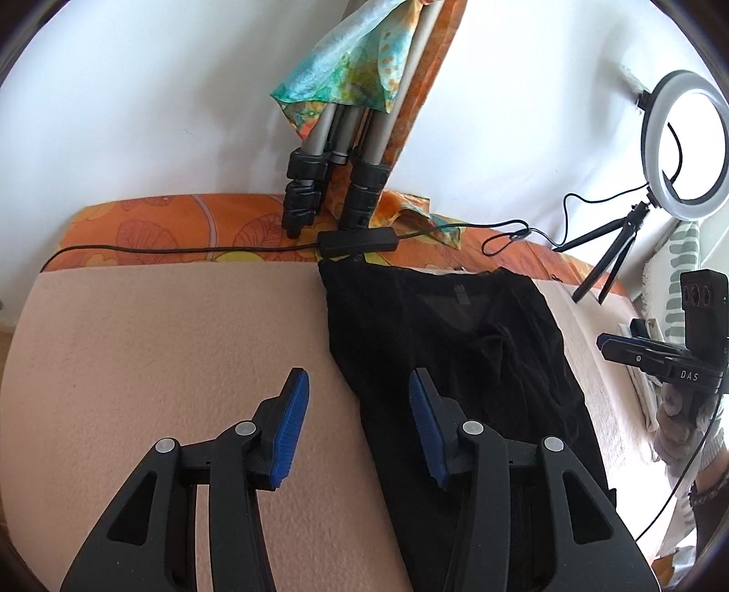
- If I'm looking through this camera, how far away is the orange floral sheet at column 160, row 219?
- 0.203 meters
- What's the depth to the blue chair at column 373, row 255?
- This image doesn't seem to have a blue chair in it.
